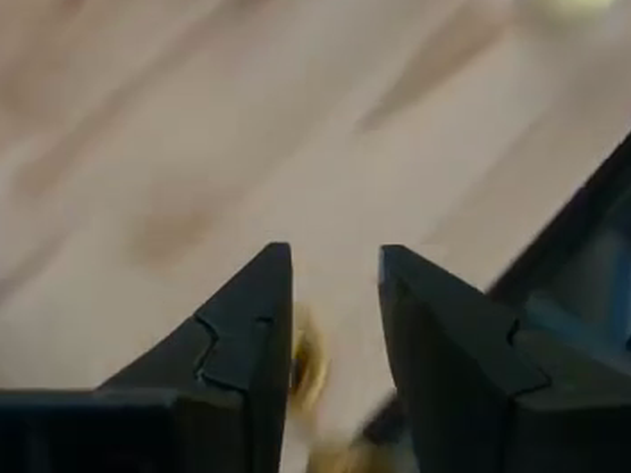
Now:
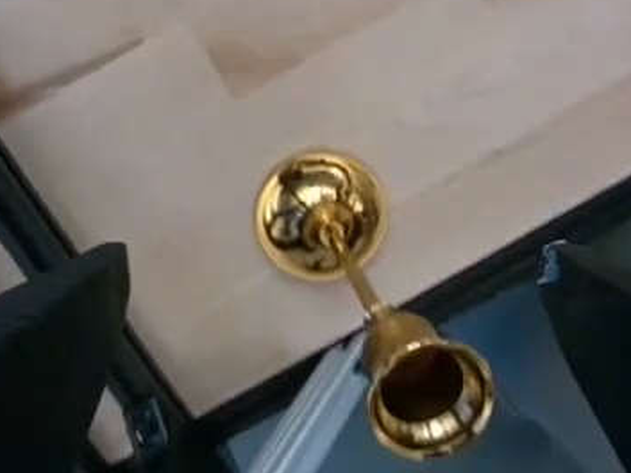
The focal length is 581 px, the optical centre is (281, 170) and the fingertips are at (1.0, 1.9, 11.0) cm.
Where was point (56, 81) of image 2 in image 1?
out of view
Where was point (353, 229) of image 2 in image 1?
[295, 377]
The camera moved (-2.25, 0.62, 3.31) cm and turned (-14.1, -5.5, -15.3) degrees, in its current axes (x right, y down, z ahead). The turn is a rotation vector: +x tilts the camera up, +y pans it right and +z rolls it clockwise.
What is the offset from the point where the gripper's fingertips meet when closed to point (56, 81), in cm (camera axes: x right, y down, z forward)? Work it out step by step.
Same point in image 1: out of view, so can't triangulate
Depth by eye ~ 27.2 cm
Right of the camera = (x - centre x) * depth / focal length = (56 - 281) * 27.2 / 581 = -10.5 cm
Down from the camera = (y - centre y) * depth / focal length = (81 - 170) * 27.2 / 581 = -4.2 cm
From the fingertips = (right, down, depth) - fingertips = (-10.5, -4.2, 27.2) - (1.0, 1.9, 11.0) = (-11.5, -6.1, 16.2) cm
Is that point where the fingertips would close? no
